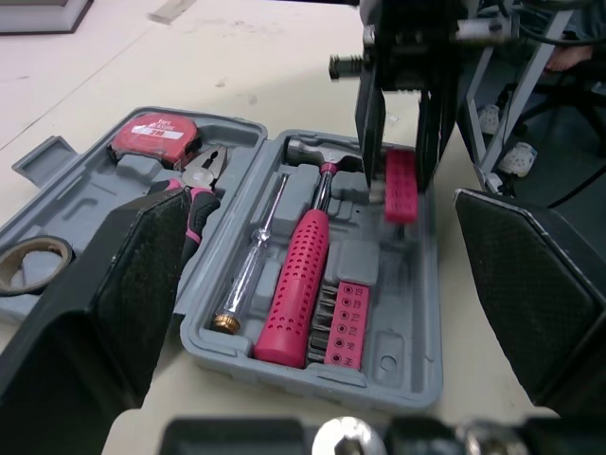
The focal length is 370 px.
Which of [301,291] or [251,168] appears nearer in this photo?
[301,291]

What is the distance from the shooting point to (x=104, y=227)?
0.068m

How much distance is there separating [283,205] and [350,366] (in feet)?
0.375

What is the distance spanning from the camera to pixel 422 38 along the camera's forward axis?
17.7 centimetres

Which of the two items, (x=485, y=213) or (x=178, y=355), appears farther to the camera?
(x=178, y=355)

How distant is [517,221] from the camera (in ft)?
0.235

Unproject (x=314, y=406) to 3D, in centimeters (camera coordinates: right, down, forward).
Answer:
(0.5, 7.9, 16.1)

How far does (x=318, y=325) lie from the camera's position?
0.182 meters

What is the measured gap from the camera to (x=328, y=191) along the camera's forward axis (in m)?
0.254

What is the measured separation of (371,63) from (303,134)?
0.110m

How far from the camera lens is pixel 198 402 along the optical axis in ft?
0.534

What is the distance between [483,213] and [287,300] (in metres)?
0.116

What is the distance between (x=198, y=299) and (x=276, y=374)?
5.7cm

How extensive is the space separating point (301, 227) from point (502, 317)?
15.1 cm

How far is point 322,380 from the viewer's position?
15.5 centimetres

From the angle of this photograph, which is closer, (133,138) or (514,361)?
(514,361)

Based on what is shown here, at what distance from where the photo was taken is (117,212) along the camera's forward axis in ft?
0.237

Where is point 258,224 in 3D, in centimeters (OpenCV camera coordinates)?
(-2.8, -0.1, 23.1)

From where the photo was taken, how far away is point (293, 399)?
0.164 m

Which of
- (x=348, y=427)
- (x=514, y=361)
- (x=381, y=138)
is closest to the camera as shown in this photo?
(x=348, y=427)

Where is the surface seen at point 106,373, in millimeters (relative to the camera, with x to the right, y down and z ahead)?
(-33, 25, 62)

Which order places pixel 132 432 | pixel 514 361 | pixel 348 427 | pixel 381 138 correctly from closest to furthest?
pixel 348 427
pixel 514 361
pixel 132 432
pixel 381 138

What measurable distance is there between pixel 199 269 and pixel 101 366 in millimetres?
141
